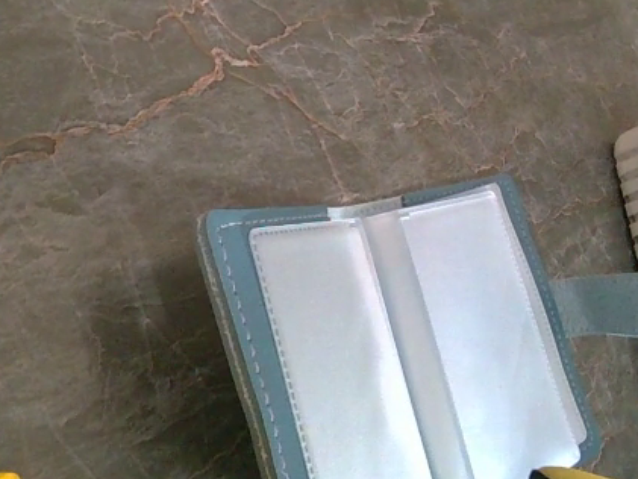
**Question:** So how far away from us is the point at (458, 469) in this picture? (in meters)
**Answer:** Its depth is about 0.164 meters.

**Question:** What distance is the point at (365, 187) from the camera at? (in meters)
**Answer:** Close to 0.185 meters.

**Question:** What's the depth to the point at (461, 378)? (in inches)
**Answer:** About 6.8 inches.

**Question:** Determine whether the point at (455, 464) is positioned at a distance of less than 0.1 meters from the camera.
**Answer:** No.

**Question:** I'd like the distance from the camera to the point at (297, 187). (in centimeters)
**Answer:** The depth is 16.7 centimeters.

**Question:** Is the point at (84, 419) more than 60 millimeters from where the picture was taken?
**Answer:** Yes.

